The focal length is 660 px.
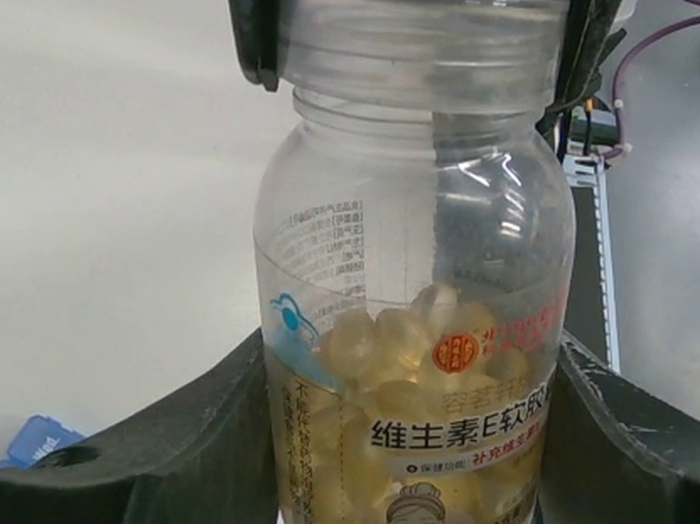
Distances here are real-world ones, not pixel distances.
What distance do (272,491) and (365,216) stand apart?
0.192ft

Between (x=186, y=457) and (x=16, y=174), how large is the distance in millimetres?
475

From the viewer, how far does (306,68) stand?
0.290ft

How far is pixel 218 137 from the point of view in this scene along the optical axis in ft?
1.724

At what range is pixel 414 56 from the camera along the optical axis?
0.080m

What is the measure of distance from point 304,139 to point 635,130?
0.565 meters

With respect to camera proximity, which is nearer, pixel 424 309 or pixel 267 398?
pixel 424 309

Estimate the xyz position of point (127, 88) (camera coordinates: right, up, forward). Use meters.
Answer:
(-0.172, 0.136, 0.531)

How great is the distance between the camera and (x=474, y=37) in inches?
3.13

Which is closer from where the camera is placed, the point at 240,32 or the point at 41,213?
the point at 240,32

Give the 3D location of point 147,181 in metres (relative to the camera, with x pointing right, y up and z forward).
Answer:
(-0.148, 0.060, 0.504)

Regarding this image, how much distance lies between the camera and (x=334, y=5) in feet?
0.266

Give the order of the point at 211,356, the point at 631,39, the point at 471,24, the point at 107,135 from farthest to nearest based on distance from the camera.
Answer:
the point at 631,39, the point at 107,135, the point at 211,356, the point at 471,24

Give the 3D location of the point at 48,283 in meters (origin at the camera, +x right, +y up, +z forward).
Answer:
(-0.202, -0.015, 0.468)

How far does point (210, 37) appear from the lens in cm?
55.8

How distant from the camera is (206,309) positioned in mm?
475

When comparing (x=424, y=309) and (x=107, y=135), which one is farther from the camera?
(x=107, y=135)

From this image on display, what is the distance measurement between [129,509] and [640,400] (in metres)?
0.068

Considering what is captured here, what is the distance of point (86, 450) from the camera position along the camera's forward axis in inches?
3.23

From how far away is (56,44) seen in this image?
537 mm

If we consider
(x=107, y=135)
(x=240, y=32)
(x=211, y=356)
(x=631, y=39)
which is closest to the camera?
(x=240, y=32)

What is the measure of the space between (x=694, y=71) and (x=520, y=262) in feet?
2.108

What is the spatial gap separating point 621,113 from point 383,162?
56.4 centimetres
